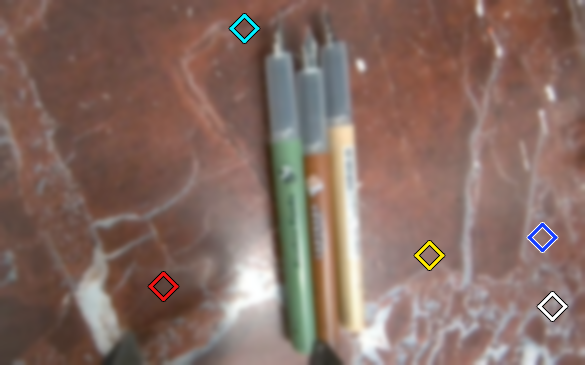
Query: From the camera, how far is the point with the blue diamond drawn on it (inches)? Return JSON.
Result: {"answer_in": 8.3}
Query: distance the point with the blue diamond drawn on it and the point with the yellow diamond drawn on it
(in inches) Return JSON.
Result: {"answer_in": 3.0}
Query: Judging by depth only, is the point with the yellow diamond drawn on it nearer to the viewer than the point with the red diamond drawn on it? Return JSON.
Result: {"answer": false}
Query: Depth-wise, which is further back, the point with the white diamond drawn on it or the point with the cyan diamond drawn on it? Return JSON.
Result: {"answer": "point with the white diamond drawn on it"}
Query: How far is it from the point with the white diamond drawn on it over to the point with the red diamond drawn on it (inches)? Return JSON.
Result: {"answer_in": 8.3}
